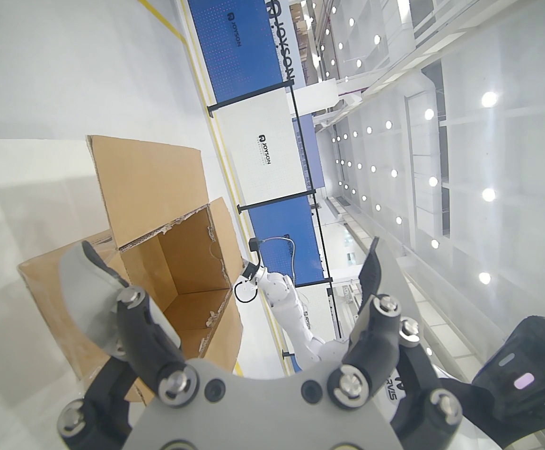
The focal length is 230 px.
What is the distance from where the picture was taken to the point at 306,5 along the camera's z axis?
241.05 inches

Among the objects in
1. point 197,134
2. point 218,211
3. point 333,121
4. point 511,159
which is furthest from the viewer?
point 333,121

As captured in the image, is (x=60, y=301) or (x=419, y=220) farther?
(x=419, y=220)

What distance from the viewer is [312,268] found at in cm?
345.2

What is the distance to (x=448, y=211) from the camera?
508.8 cm

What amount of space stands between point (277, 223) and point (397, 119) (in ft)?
16.186

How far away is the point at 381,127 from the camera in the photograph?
258.72 inches

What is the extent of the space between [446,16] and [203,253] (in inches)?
239.22

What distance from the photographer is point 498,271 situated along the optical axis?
4.134 m

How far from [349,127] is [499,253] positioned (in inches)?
212.93

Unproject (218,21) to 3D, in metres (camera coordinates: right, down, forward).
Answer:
(-0.664, -2.507, 2.702)

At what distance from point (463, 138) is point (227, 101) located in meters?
4.598

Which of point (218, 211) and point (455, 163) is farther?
point (455, 163)

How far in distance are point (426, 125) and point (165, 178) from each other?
6.467 metres

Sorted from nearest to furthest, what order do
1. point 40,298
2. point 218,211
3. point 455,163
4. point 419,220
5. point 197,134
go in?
1. point 40,298
2. point 218,211
3. point 197,134
4. point 455,163
5. point 419,220

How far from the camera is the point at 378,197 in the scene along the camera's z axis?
7.371 metres

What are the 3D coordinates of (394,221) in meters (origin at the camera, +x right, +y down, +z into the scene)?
(3.619, -0.097, 6.753)

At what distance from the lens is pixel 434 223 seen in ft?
17.907

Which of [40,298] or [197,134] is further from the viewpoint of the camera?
[197,134]

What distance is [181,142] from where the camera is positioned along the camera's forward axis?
2089 millimetres

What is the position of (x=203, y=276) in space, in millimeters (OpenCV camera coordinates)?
(-175, 130, 568)

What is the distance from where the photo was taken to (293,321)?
2.472 ft

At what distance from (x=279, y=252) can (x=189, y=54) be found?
9.476ft
